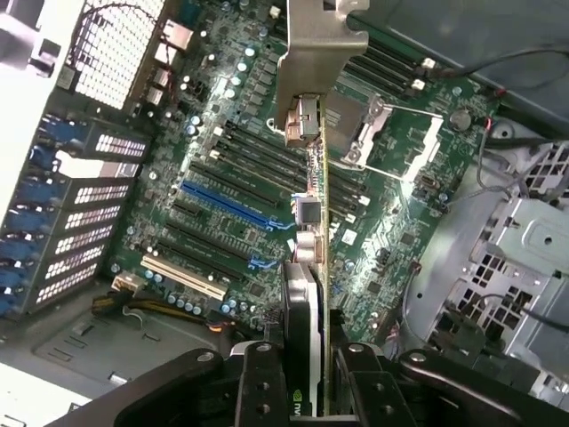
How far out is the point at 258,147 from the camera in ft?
1.09

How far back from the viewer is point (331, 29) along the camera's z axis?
104 millimetres

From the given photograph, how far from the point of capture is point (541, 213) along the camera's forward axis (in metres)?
0.27

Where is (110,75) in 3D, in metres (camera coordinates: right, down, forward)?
(-0.128, -0.105, 0.256)

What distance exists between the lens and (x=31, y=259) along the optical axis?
0.23 meters

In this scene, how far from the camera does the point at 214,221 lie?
1.122 feet

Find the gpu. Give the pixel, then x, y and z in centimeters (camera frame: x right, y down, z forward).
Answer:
[310, 294], at (1.0, 2.8, 12.8)

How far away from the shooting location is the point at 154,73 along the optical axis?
0.31 metres

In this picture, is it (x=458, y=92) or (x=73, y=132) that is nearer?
(x=73, y=132)

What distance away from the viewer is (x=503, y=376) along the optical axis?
0.28 meters

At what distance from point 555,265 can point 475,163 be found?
117 millimetres

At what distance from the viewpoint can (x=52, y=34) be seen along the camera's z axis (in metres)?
0.18

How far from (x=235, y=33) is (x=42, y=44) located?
0.18 m

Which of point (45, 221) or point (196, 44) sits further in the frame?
point (196, 44)

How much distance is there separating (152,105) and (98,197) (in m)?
0.10

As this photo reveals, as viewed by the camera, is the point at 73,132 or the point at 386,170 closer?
the point at 73,132

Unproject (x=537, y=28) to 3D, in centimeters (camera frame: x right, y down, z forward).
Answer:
(17.0, -12.7, 23.2)

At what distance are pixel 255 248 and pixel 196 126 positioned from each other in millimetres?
129
